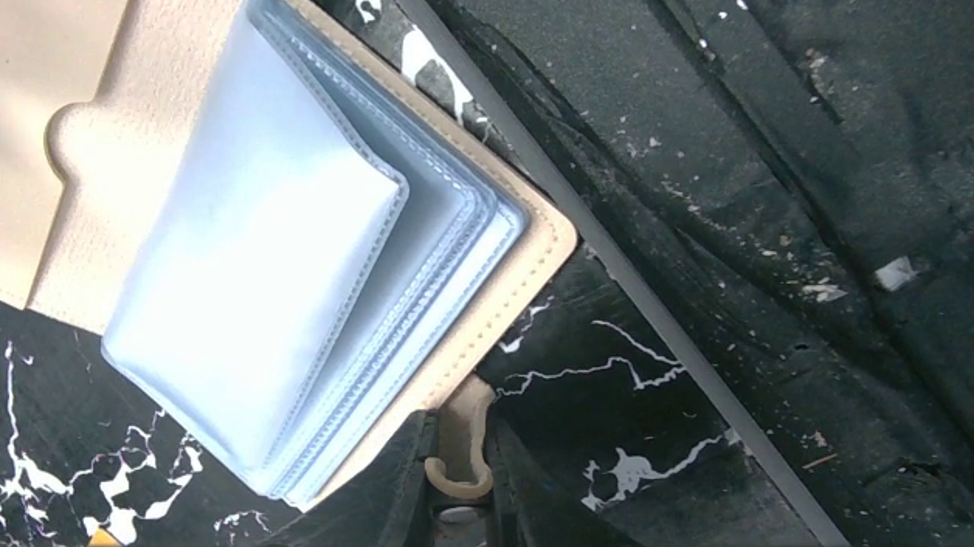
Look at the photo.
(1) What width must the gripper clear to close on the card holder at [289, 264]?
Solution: That'd be about 0.068 m.
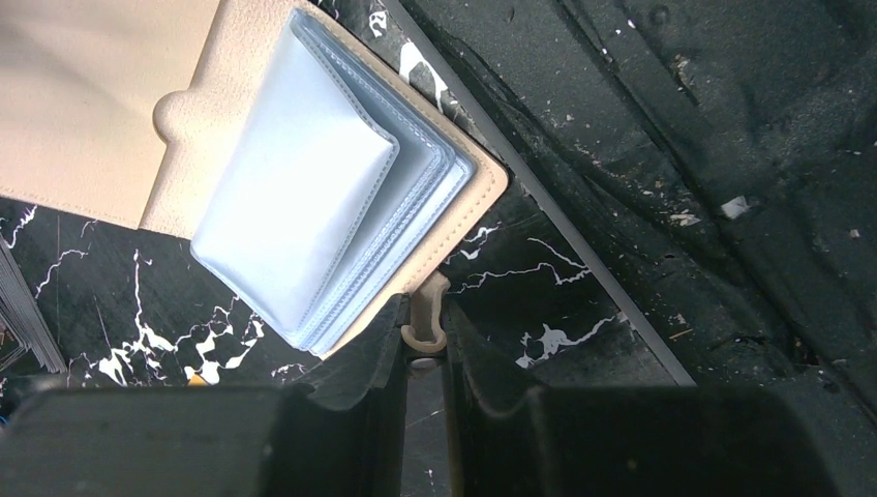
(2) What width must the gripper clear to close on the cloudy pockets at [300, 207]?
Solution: That'd be about 0.065 m.
